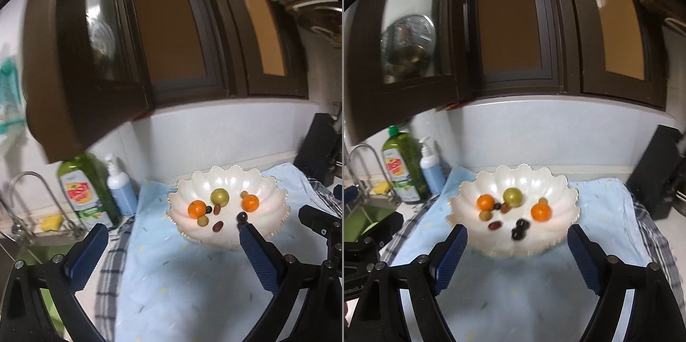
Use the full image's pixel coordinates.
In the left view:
**Question:** So how far away from us is the blue cloth at 189,279 in this picture?
**Answer:** Around 25.0 cm.

**Question:** What distance separates the spot at pixel 200,42 from the camera?
**Answer:** Around 43.7 cm.

**Question:** How far into the scene is the spot at pixel 196,131, counting from the camera?
**Answer:** Around 43.1 cm.

**Question:** Along the viewing direction, how far away is the spot at pixel 87,138?
**Answer:** Around 13.9 cm.

**Question:** Which one is more in the foreground, the spot at pixel 252,192 or the spot at pixel 288,145?
**Answer:** The spot at pixel 252,192.

**Question:** camera to the spot at pixel 143,215 distance pls
**Answer:** Around 43.3 cm.

**Question:** Estimate depth: the spot at pixel 235,175.
**Answer:** Around 44.7 cm.

